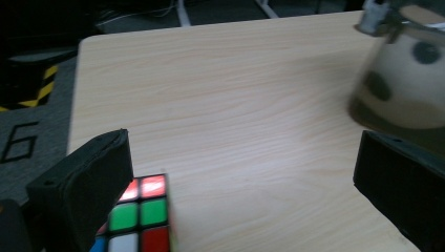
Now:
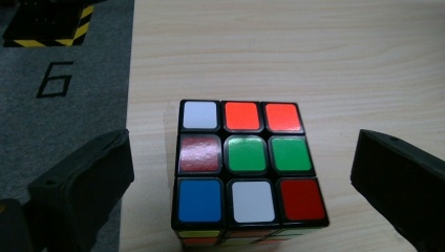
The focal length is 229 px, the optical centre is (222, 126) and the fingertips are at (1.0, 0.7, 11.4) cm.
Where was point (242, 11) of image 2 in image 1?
[164, 84]
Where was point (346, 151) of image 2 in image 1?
[236, 191]
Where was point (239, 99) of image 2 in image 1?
[155, 162]
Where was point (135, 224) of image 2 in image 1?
out of view
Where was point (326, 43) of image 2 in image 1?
[229, 103]
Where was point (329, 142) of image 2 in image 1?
[221, 186]
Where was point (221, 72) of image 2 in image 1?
[142, 142]
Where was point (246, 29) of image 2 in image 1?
[165, 101]
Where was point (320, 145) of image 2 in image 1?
[214, 190]
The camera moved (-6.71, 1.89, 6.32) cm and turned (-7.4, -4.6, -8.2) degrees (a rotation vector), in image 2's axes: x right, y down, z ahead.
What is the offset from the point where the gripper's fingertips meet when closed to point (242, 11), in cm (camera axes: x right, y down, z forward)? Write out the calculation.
Match in image 1: (164, 84)
Lens distortion: small
Without the rotation = (164, 84) rotated by (7.4, 4.6, 8.2) degrees = (190, 47)
Parallax in x = 190 - 242 = -52 px
Pixels from centre = 190 - 222 = -32 px
Depth = (focal length * move right - pixels from centre * move ahead) / parallax = (229 * (-6.71) - (-32) * 6.32) / (-52) = (-1536.59 - (-202.24)) / (-52) = -1334.35 / (-52) = 25.7 cm
Right of the camera ~ 2.3 cm
Down from the camera ~ -13.0 cm
Offset = (right, down, depth) - fingertips = (2.3, -13.0, 25.7) - (1.0, 0.7, 11.4) = (1.3, -13.7, 14.3) cm
Between the fingers? no
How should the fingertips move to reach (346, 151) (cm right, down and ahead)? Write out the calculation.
Match in image 1: (236, 191)
Lens distortion: small
Without the rotation = (236, 191) rotated by (7.4, 4.6, 8.2) degrees = (247, 163)
Parallax in x = 247 - 346 = -99 px
Pixels from centre = 247 - 222 = 25 px
Depth = (focal length * move right - pixels from centre * move ahead) / parallax = (229 * (-6.71) - 25 * 6.32) / (-99) = (-1536.59 - 158) / (-99) = -1694.59 / (-99) = 17.1 cm
Right of the camera = (x - centre x) * depth / focal length = (346 - 222) * 17.1 / 229 = 9.3 cm
Down from the camera = (y - centre y) * depth / focal length = (151 - 126) * 17.1 / 229 = 1.9 cm
Offset = (right, down, depth) - fingertips = (9.3, 1.9, 17.1) - (1.0, 0.7, 11.4) = (8.3, 1.2, 5.7) cm
Between the fingers? no
